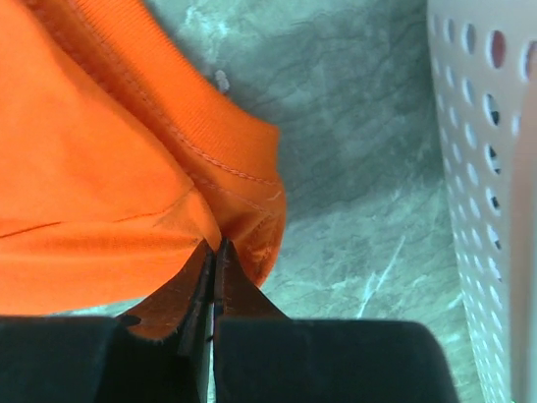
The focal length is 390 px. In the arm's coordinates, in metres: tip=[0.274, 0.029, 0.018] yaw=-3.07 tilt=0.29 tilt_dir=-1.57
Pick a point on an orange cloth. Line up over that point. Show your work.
Orange cloth: pixel (78, 159)
Where the gripper would land: (217, 240)
Offset right in the image ~ -0.045 m
Offset up in the image ~ 0.038 m
Image right, in the arm's axes = (cos(yaw), sin(yaw)) = (cos(-3.07), sin(-3.07)) = (-0.997, -0.072)
Image up, in the arm's axes = (-sin(yaw), cos(yaw)) = (0.072, -0.997)
Move = offset right * image right + offset up * image up = -0.045 * (-0.997, -0.072) + 0.038 * (0.072, -0.997) = (0.048, -0.035) m
New position = tip + move = (0.274, 0.029) + (0.048, -0.035) = (0.322, -0.006) m
Distance to move = sqrt(0.048**2 + (-0.035)**2) = 0.059 m
Already lined up (within 0.02 m)? 0.059 >= 0.02, so no
